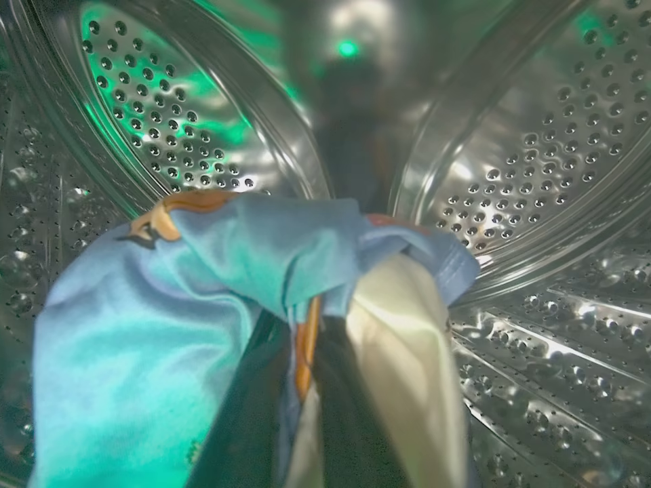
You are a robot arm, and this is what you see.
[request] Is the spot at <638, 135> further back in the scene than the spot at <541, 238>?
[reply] no
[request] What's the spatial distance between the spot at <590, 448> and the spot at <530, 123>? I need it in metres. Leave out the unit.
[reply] 0.229
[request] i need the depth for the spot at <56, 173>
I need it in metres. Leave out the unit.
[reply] 0.253
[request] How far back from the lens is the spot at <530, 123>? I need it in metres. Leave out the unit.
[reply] 0.254
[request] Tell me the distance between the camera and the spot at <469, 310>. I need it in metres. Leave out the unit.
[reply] 0.335
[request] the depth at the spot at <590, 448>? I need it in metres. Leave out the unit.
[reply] 0.221
